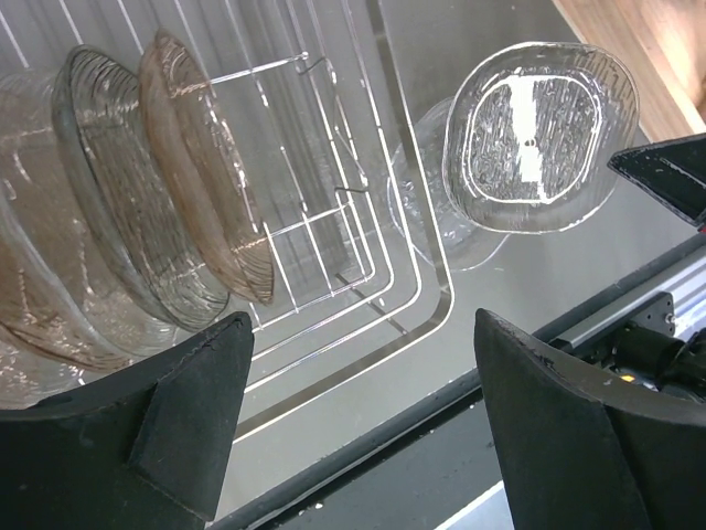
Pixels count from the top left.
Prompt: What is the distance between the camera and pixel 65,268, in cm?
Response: Its depth is about 17.1 centimeters.

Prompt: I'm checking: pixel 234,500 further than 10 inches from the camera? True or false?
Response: True

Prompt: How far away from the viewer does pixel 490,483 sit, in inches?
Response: Close to 19.4 inches.

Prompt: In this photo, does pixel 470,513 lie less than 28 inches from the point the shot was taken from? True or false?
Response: True

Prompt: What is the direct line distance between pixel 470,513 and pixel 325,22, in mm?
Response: Approximately 521 millimeters.

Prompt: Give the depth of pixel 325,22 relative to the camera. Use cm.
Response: Its depth is about 32.4 centimeters.

